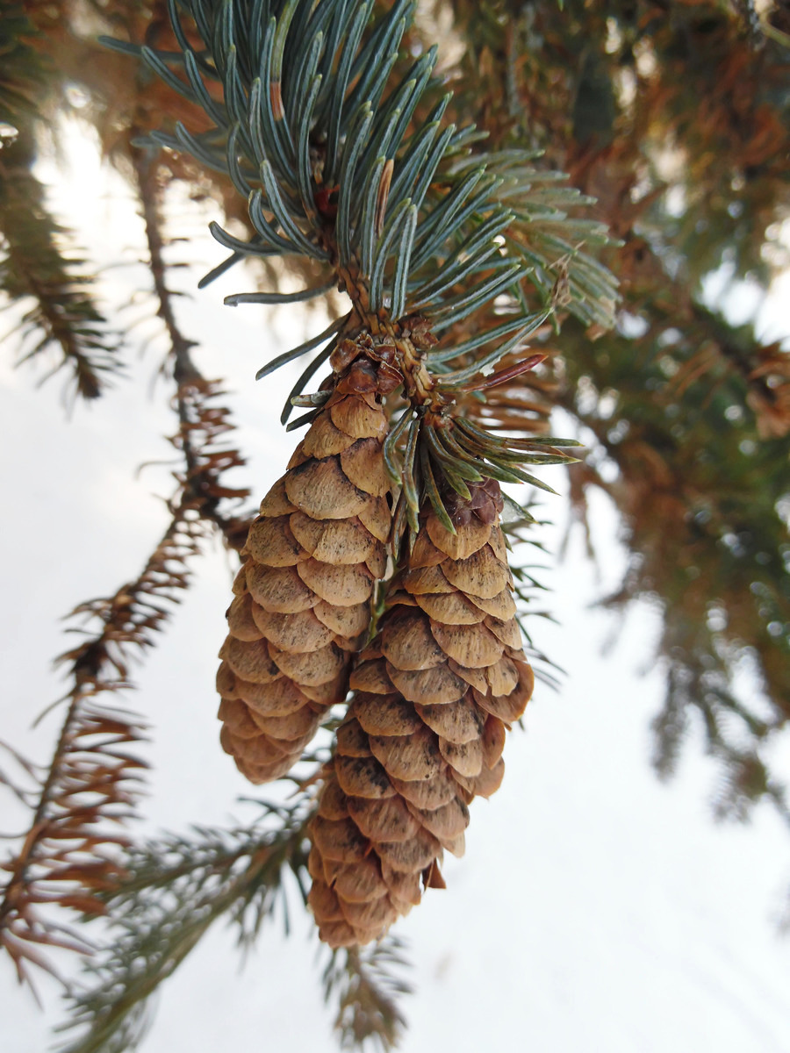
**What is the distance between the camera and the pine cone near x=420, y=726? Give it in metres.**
0.090 m.

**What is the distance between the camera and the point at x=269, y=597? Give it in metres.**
0.089 m.

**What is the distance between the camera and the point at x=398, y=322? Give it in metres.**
0.093 m.

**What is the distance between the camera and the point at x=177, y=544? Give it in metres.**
0.120 m.

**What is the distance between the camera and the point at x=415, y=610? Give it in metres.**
0.092 m.

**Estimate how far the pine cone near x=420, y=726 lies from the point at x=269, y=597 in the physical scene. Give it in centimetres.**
2.1 cm.

